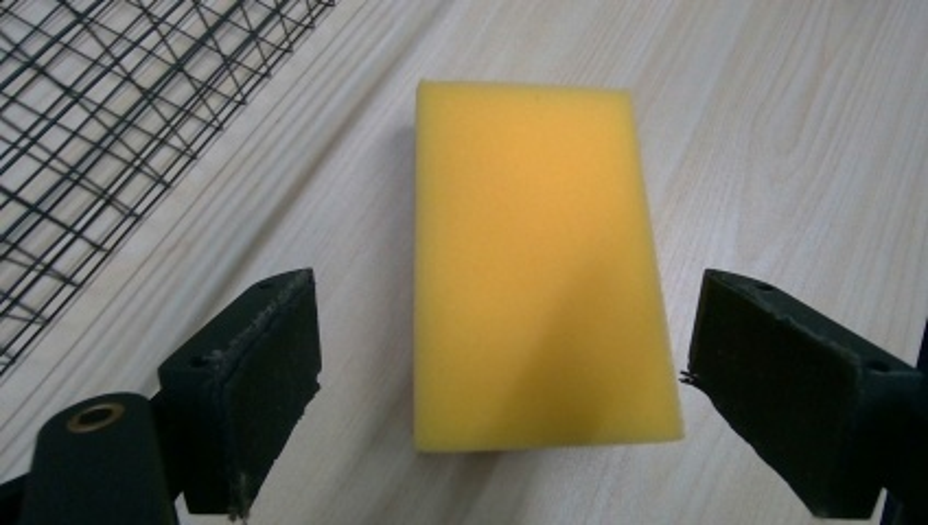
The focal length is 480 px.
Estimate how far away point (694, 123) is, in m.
0.19
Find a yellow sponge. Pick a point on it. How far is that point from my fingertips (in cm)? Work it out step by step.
Where the fingertips would meet: pixel (504, 294), depth ≈ 11.4 cm
Yellow sponge: pixel (546, 366), depth ≈ 12.4 cm
Forward = object depth - fingertip depth = 12.4 - 11.4 = 1.0 cm
Right of the fingertips ≈ 1.2 cm
Down from the fingertips ≈ 2.0 cm
Distance = sqrt(forward^2 + right^2 + down^2) = sqrt(1.0^2 + 1.2^2 + 2.0^2) = 2.5 cm
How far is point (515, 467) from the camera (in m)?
0.15
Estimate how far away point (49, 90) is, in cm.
16.3
